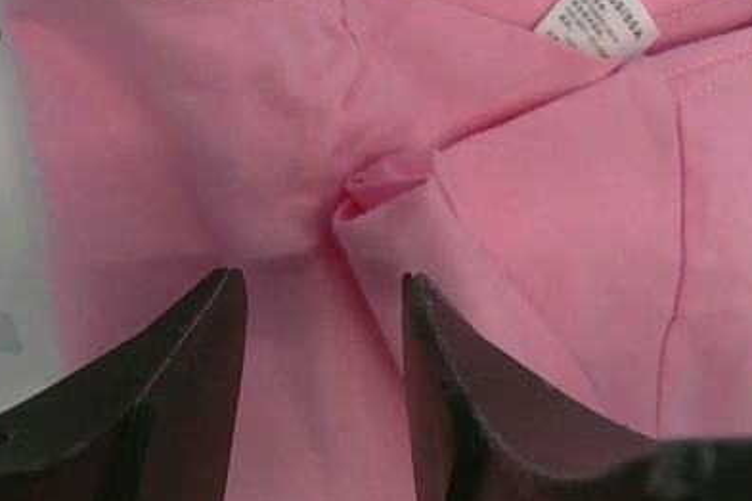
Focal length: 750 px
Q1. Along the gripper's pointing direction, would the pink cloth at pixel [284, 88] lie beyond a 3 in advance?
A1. no

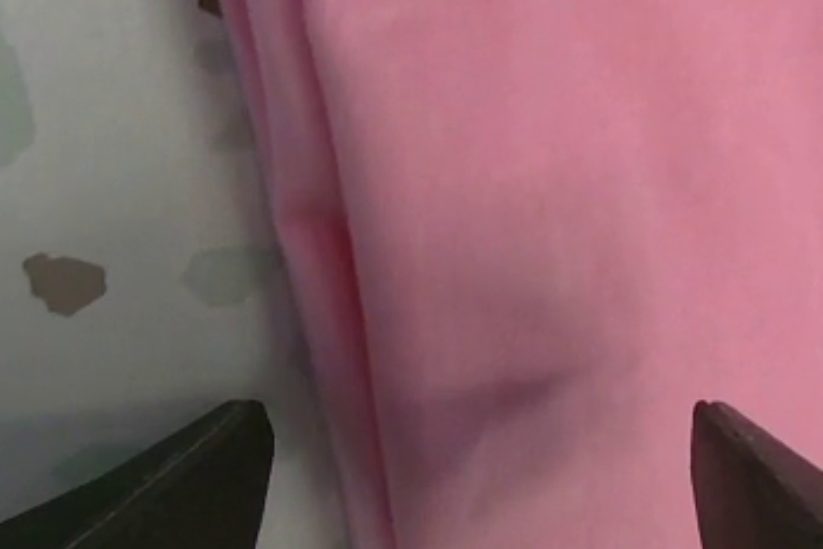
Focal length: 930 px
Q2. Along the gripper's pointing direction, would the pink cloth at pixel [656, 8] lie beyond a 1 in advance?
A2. yes

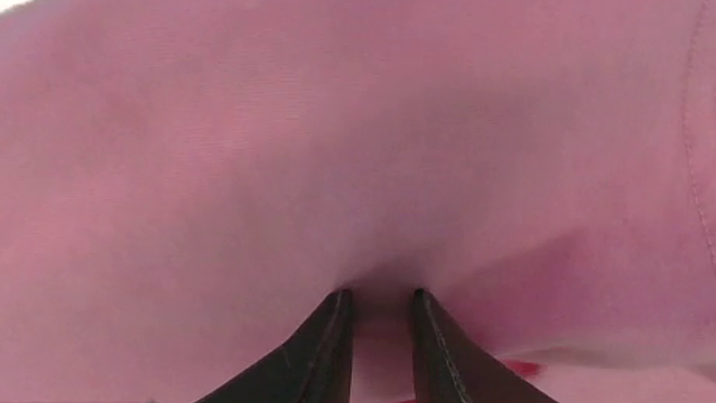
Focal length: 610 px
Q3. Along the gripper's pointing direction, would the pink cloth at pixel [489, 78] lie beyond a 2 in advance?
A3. no

